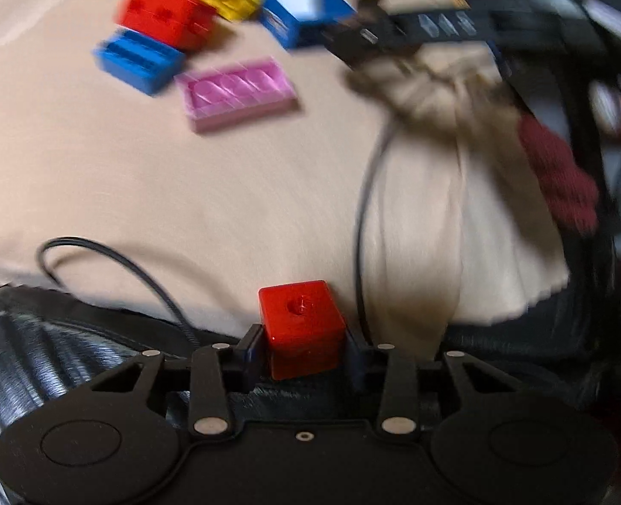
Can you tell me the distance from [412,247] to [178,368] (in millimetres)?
148

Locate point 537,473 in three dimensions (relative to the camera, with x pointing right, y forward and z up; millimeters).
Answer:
(43, 37, -41)

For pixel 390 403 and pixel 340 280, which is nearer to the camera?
pixel 390 403

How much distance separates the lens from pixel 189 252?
156 mm

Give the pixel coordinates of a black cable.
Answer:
(358,218)

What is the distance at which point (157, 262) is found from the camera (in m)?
0.15

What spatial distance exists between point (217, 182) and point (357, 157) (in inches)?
3.53

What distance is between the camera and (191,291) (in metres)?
0.15

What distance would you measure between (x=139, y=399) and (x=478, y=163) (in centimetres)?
27.0

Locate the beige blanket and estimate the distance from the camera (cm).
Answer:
(132, 184), 15.9 cm

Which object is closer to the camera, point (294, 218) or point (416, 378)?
point (416, 378)

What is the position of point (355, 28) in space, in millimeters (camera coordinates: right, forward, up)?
(24, 134, 115)

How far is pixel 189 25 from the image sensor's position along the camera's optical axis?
6.66 inches

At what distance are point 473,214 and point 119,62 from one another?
0.27 m

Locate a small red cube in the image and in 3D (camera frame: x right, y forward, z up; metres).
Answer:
[299, 316], at (-0.005, 0.132, -0.027)

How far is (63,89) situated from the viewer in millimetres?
168

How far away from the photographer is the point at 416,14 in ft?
0.38

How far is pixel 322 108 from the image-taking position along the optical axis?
0.668ft

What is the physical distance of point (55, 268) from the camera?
140 mm
